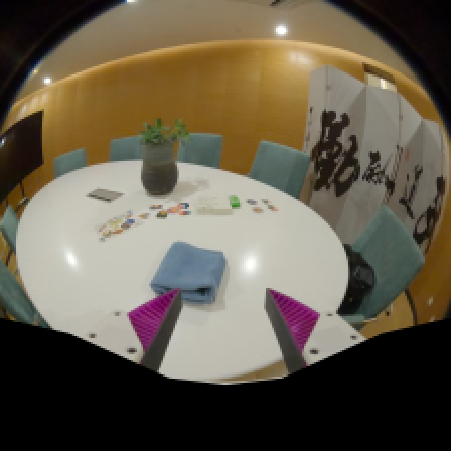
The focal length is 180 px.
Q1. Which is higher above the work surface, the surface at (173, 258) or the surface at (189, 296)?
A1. surface at (173, 258)

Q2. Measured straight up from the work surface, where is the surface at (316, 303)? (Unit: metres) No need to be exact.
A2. 0.00

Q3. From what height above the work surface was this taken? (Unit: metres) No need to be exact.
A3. 0.40

